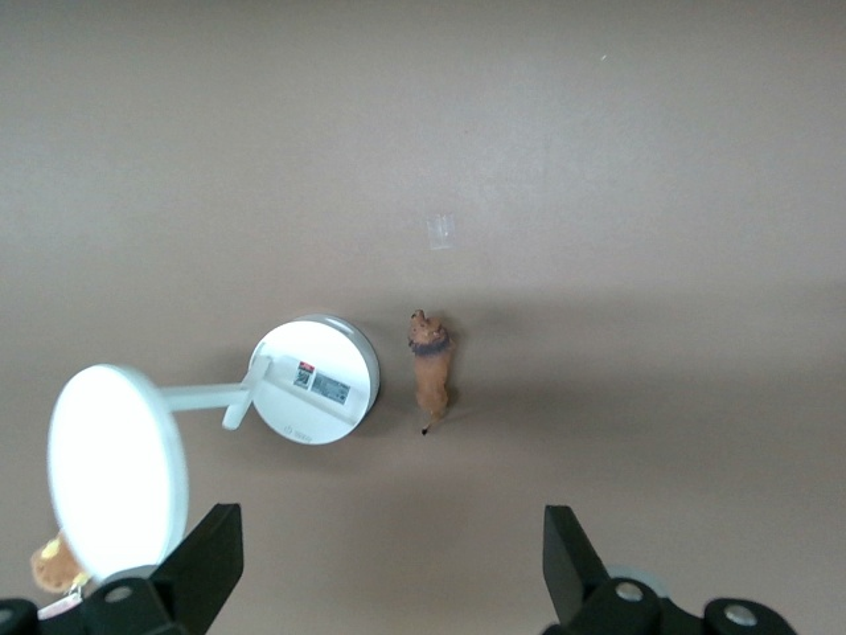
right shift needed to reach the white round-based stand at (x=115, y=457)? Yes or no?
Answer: no
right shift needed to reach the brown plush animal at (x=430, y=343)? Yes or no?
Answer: yes
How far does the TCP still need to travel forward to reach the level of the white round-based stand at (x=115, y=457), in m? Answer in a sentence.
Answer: The forward distance from the fingertips along the tool axis to the white round-based stand at (x=115, y=457) is 0.10 m.
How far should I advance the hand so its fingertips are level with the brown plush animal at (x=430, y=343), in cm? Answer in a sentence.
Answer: Only counting the approach direction, the brown plush animal at (x=430, y=343) is forward of the fingertip plane by 24 cm.
